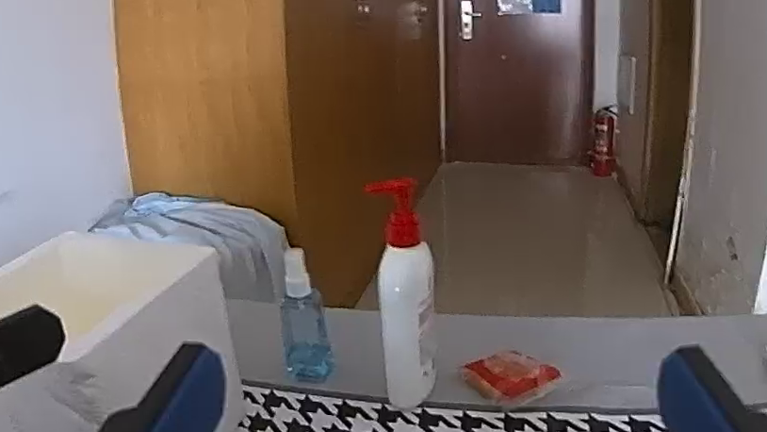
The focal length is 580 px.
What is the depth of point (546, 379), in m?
0.476
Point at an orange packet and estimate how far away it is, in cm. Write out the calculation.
Location: (511, 375)
Edge pixels: (473, 388), (548, 365)
Size in pixels = sqrt((548 - 473)^2 + (388 - 365)^2) = 78 px
Physical size: about 6.8 cm
Depth = focal length * physical size / size in pixels = 580 * 6.8 / 78 = 50.6 cm
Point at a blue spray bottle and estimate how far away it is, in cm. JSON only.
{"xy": [305, 331], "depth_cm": 50.1}
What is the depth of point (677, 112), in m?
2.622
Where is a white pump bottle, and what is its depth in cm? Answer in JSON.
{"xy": [407, 312], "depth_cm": 44.4}
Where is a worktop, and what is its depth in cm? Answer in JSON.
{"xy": [628, 336], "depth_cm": 56.6}
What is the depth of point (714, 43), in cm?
170.1
